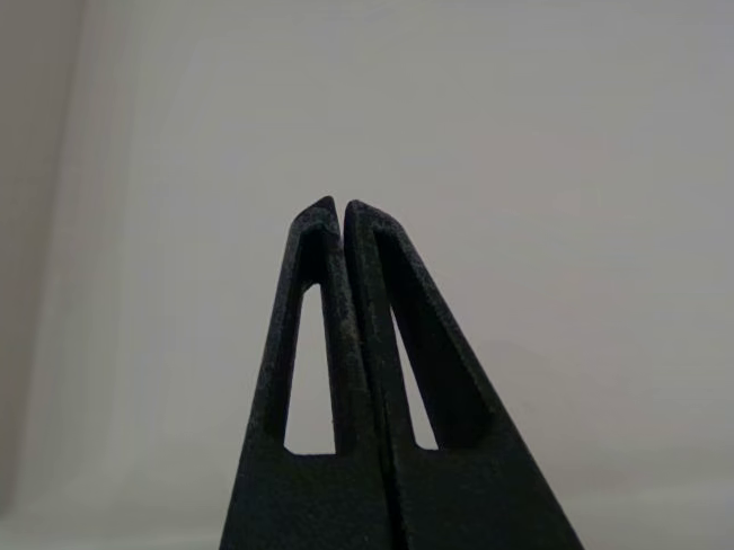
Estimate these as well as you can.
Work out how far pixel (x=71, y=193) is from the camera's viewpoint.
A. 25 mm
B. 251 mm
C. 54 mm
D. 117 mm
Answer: B
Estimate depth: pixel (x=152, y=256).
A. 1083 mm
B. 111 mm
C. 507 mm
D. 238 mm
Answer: D
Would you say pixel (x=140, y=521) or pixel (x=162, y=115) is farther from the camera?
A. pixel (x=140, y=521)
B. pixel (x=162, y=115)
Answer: B
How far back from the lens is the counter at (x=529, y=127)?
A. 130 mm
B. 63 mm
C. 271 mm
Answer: C
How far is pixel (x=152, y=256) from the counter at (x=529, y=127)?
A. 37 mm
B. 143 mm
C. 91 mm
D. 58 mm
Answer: B
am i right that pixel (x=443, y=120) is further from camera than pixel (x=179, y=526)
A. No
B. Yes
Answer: B
